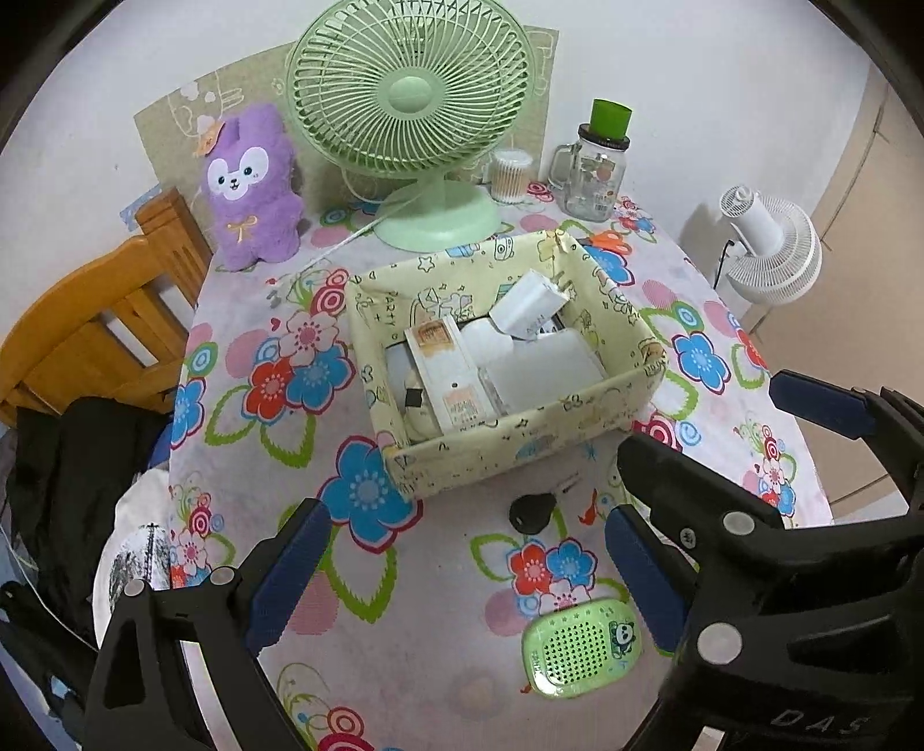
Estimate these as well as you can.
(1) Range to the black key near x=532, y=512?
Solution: ~264 mm
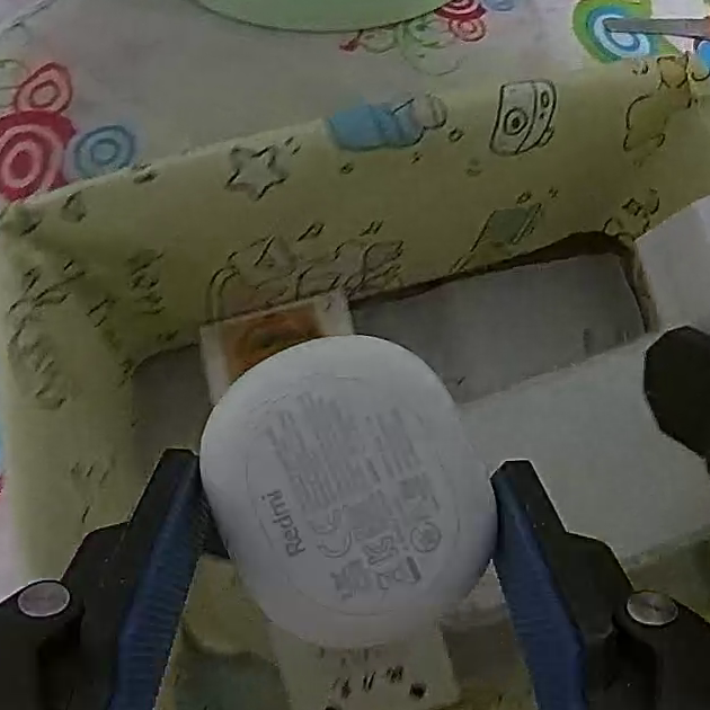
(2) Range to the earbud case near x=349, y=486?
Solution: ~106 mm
